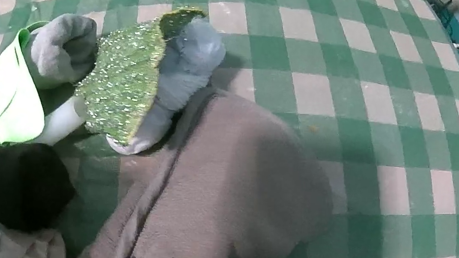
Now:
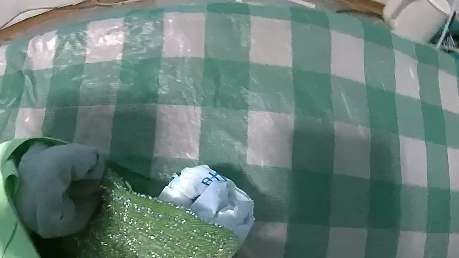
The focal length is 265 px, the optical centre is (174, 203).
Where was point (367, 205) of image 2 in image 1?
[321, 59]
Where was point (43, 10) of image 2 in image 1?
hidden
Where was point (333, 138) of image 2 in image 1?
[280, 16]
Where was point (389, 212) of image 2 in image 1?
[345, 66]
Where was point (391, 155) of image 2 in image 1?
[334, 29]
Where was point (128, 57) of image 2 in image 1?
out of view
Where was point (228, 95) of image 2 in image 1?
out of view
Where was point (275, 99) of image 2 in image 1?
out of view
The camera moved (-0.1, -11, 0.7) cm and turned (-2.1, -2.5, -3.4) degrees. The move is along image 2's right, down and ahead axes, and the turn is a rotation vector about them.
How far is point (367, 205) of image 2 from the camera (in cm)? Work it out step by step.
Same point in image 1: (321, 59)
Lens distortion: too large to triangulate
Estimated depth: about 14.1 cm
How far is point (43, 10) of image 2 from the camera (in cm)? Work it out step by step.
Same point in image 1: hidden, so can't triangulate
Estimated depth: about 60.1 cm
